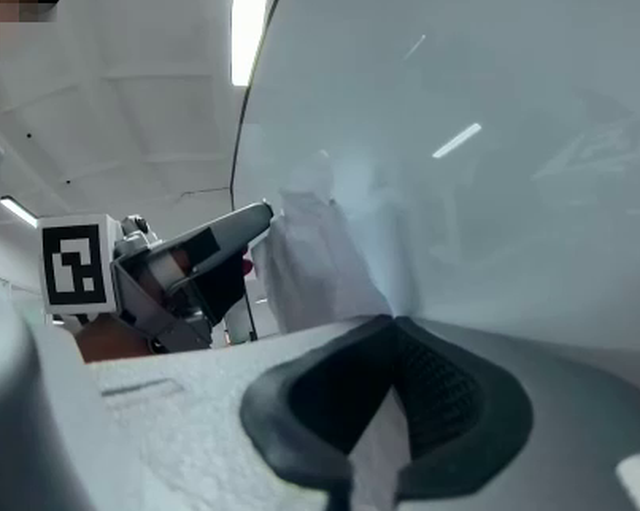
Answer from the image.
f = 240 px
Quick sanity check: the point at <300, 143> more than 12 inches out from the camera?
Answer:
No
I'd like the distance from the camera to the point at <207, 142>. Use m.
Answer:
3.106 metres
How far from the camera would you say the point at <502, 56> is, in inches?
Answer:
2.0 inches
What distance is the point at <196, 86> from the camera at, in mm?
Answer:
2302 millimetres
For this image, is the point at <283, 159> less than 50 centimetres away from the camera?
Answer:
Yes
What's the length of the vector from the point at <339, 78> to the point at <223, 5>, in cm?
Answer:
265.6 centimetres
